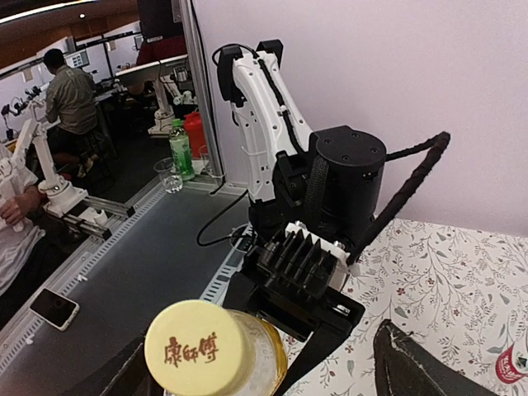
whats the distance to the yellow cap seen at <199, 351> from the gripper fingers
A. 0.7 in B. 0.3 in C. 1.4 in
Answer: C. 1.4 in
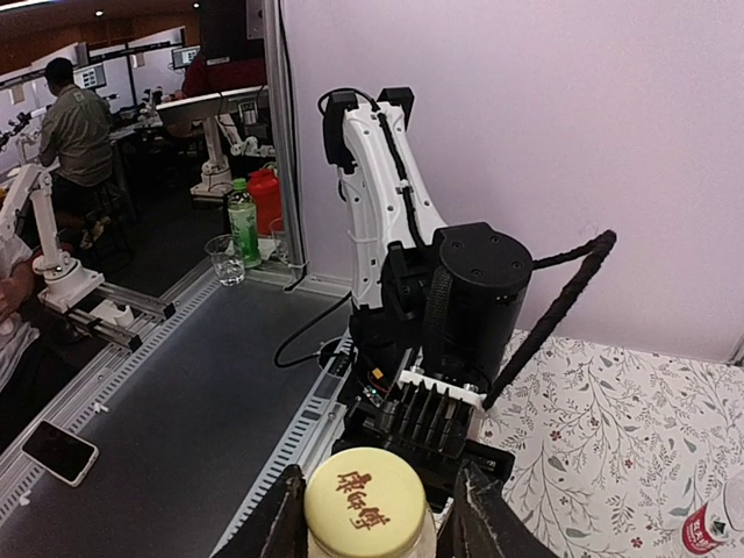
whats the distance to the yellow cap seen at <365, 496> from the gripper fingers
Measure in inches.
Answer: 0.5 in.
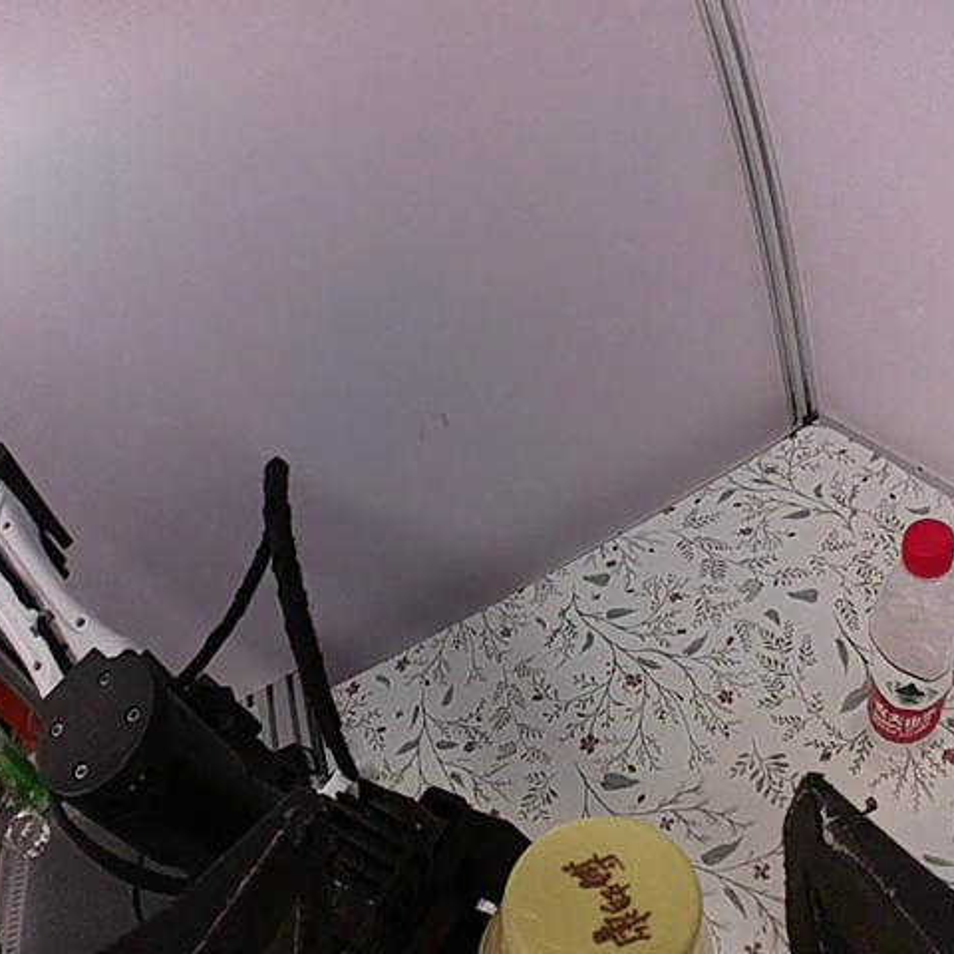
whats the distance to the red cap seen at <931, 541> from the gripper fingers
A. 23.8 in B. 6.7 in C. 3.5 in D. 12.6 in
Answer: D. 12.6 in
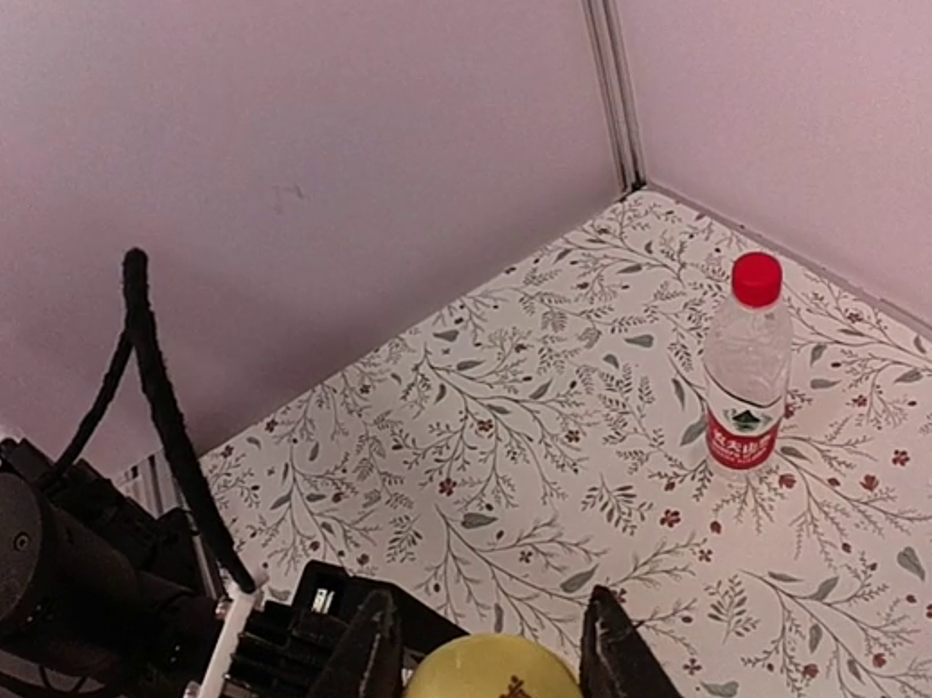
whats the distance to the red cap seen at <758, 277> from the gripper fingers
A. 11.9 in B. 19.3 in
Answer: A. 11.9 in
